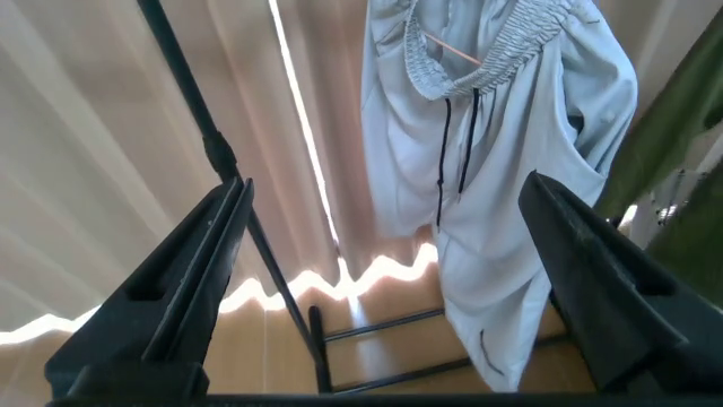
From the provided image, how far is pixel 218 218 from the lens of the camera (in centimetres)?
11.8
